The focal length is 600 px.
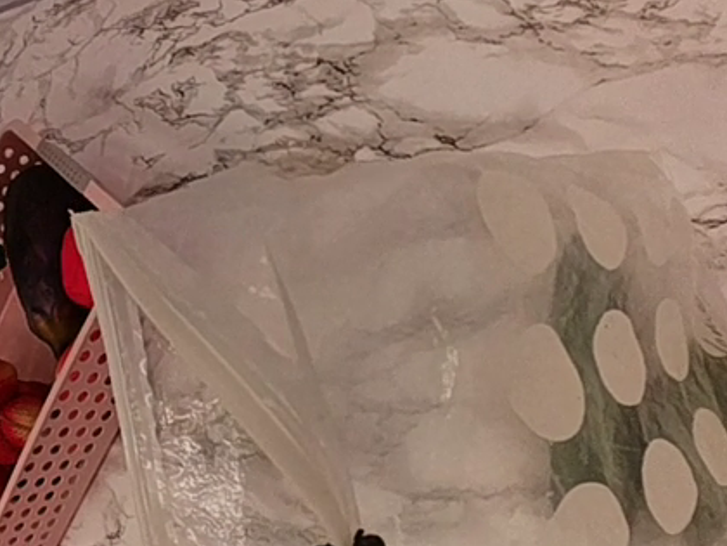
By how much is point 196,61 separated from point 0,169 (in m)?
0.183

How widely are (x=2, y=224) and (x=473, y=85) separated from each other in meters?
0.387

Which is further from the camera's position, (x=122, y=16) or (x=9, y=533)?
(x=122, y=16)

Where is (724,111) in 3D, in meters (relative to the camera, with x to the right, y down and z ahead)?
(0.203, -0.088, 0.284)

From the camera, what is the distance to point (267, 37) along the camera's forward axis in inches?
16.64

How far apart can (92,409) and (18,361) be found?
160 millimetres

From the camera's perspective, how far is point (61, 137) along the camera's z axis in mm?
500

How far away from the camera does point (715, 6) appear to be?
0.296 m

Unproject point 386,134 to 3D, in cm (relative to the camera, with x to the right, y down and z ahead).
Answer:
(1.5, -8.5, 36.3)

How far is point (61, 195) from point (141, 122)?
3.86 inches

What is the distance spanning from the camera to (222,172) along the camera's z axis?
408mm

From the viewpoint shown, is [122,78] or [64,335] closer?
[64,335]

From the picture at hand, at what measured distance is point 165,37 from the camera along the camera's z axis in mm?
472

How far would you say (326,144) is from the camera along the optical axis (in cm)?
37.8

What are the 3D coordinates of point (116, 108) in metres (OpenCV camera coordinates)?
(-0.212, -0.143, 0.473)

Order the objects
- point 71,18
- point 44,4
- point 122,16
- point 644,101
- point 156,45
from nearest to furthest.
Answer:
point 644,101 < point 156,45 < point 122,16 < point 71,18 < point 44,4

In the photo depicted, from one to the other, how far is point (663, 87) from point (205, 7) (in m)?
0.364

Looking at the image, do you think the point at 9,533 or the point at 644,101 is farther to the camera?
the point at 9,533

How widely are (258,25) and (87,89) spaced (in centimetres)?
19.2

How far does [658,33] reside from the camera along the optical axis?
0.308 m

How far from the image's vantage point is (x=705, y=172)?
28.3cm

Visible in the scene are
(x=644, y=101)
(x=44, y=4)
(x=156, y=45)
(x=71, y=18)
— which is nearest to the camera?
(x=644, y=101)

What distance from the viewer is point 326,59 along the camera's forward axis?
0.395 metres
